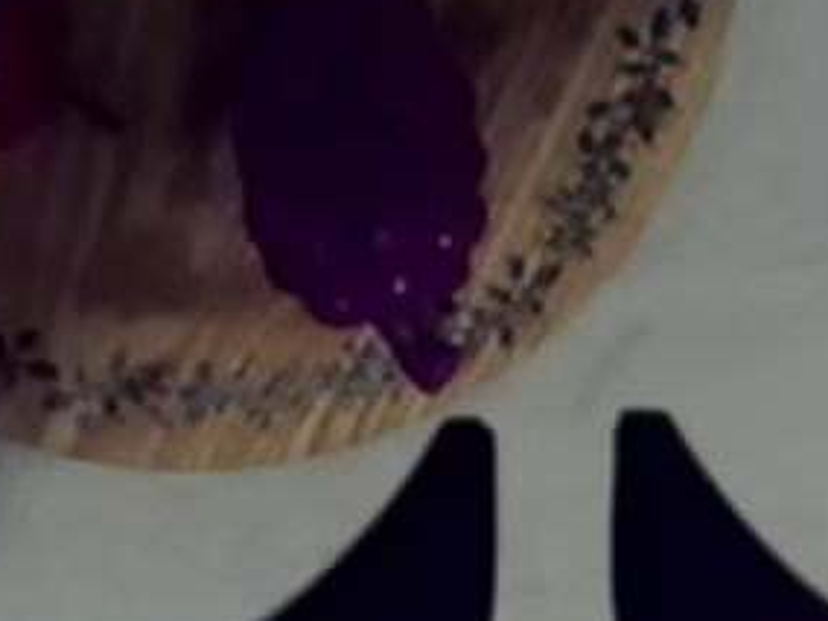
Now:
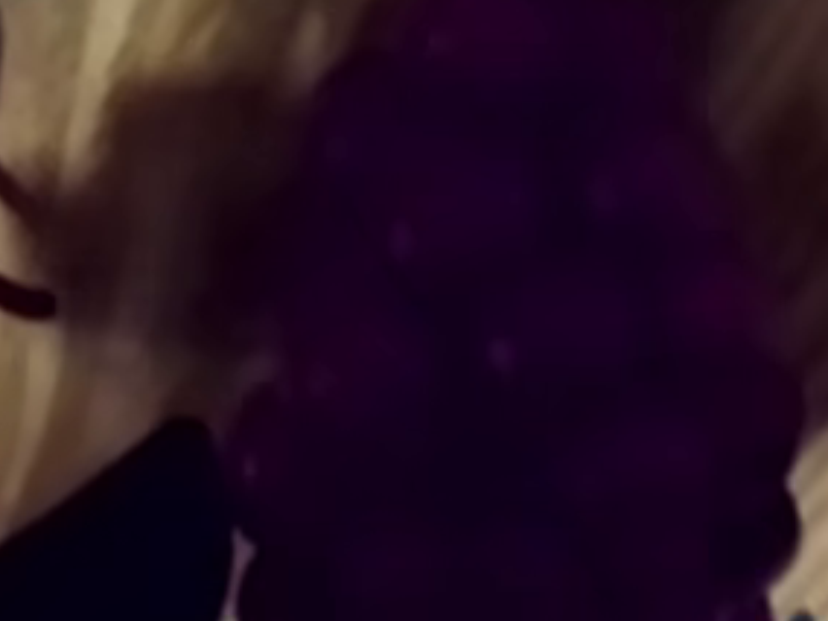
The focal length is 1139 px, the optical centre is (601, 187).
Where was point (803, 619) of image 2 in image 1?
[515, 262]
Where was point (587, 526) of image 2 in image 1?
[391, 121]
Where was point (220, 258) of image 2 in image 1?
[199, 97]
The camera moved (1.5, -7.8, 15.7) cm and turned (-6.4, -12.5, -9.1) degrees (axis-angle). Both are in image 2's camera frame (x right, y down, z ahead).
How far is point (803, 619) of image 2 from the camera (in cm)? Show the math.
Match in image 1: (515, 262)
Lens distortion: too large to triangulate
Depth by eye ≈ 15.9 cm
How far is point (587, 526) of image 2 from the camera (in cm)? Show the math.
Match in image 1: (391, 121)
Lens distortion: too large to triangulate
Depth by eye ≈ 10.1 cm
